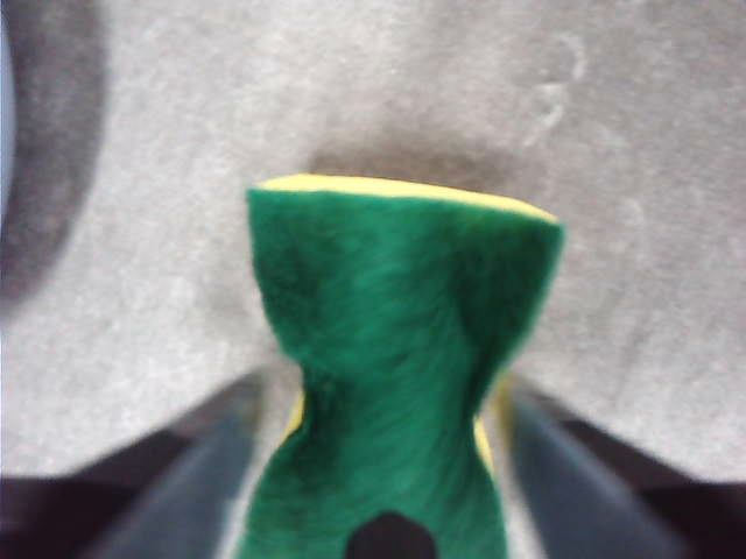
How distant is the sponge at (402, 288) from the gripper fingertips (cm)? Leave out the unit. 3.9
